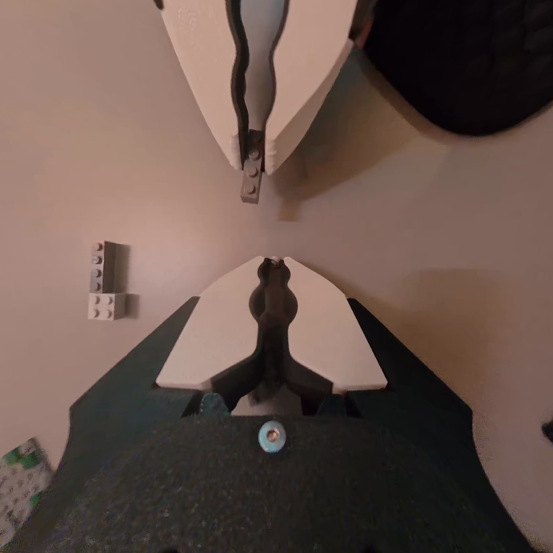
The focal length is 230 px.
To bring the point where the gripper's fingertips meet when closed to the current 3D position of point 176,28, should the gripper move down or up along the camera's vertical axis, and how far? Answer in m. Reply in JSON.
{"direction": "up", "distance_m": 0.075}

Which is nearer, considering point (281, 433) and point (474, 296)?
point (281, 433)

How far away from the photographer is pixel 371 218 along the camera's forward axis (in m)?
0.14

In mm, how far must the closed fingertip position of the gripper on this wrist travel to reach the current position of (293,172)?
58

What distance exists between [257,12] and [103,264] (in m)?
0.19

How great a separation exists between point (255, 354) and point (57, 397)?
171 mm

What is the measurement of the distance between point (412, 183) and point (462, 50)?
6.9 centimetres

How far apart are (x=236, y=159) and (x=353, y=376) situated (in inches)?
4.00

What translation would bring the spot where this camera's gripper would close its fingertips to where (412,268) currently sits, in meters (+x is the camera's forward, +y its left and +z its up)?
(0.000, -0.085, -0.005)

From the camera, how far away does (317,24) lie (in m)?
0.07

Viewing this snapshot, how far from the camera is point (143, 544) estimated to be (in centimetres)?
3.6

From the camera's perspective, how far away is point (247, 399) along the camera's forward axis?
14.8 cm

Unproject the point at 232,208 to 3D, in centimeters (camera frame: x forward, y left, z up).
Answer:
(15.0, 2.8, 4.4)

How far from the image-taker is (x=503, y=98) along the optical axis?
0.13 metres

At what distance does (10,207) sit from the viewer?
15.7 centimetres

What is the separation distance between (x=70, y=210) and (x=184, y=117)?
9.7 centimetres

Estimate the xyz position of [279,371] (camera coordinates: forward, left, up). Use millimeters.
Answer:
(146, -2, -60)

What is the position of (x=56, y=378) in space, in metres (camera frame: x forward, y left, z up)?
(0.154, 0.146, -0.067)

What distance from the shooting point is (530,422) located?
5.42 inches

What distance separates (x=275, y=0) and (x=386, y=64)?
0.279 feet

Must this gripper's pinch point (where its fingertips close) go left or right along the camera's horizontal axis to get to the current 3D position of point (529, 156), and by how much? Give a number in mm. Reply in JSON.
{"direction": "right", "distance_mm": 154}

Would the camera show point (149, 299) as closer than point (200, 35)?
No

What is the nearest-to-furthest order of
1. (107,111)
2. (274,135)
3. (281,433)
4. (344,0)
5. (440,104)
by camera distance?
(281,433)
(344,0)
(274,135)
(440,104)
(107,111)

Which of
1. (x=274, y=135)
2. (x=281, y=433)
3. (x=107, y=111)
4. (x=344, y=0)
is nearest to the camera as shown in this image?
(x=281, y=433)

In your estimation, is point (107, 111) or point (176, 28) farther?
point (107, 111)

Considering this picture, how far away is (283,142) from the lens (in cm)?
10.0

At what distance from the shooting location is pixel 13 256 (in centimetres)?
15.6
